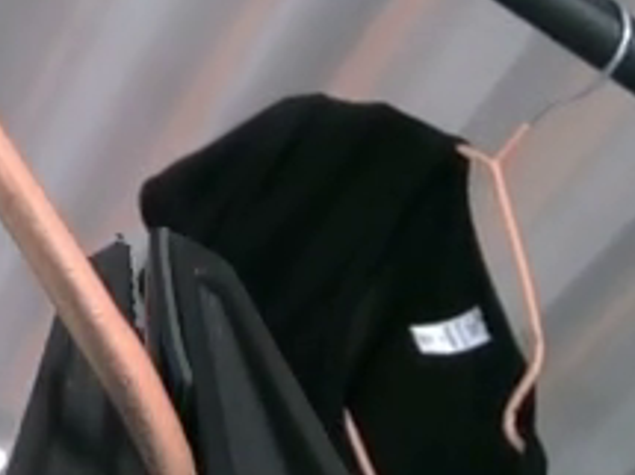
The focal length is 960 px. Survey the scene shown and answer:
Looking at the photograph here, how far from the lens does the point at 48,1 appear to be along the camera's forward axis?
4.115 feet

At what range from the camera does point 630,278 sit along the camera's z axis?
1157 mm

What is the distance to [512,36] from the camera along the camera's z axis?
1.110 m

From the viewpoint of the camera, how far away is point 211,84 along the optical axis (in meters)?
1.220

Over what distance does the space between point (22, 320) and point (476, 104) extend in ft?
2.370

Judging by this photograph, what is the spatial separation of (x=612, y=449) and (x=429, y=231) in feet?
2.615

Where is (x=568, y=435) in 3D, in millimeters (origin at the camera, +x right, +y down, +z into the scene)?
(284, 234, 1219)

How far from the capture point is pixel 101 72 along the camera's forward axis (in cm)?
126.2

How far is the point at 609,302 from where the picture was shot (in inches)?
46.07

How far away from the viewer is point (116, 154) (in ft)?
4.234

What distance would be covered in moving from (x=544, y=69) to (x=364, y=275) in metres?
0.661

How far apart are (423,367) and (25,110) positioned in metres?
0.990

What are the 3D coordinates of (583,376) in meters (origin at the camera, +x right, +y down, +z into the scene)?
(0.294, 0.161, 1.202)

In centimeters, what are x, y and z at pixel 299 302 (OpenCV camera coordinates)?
(-1.1, 3.6, 54.7)

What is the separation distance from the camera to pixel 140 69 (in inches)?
49.01

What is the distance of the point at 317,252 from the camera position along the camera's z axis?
1.828 feet

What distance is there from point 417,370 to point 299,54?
0.764 meters

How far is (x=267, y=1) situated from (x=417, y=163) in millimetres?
690
